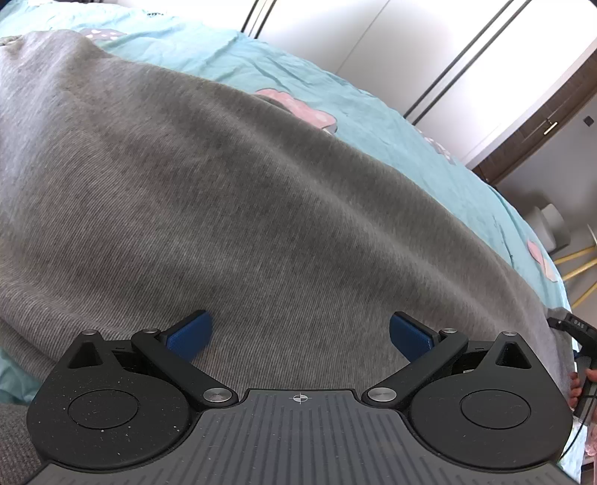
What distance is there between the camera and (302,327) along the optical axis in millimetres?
157

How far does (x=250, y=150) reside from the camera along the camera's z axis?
176 millimetres

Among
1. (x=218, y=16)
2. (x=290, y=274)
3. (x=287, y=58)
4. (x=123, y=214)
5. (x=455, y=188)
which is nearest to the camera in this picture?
(x=123, y=214)

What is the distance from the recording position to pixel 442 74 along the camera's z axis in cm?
103.9

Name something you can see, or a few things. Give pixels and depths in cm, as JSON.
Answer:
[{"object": "grey pants", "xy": [261, 209], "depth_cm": 16.9}]

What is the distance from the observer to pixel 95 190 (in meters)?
0.118

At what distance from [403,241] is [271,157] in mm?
125

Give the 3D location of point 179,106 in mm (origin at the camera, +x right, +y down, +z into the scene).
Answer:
(-87, -99, 167)

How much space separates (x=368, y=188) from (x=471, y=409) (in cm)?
19.3

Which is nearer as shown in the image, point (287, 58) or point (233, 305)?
point (233, 305)

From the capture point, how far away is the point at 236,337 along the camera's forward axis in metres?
0.137

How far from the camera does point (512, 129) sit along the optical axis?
3.878ft

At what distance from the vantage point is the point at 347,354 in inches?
6.37

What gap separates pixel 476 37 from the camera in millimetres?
824

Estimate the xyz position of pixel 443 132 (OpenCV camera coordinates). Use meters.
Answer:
(0.767, -0.622, 1.312)

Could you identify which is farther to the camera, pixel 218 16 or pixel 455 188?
pixel 218 16

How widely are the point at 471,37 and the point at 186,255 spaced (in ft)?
4.719

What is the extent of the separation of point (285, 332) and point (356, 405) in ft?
0.316
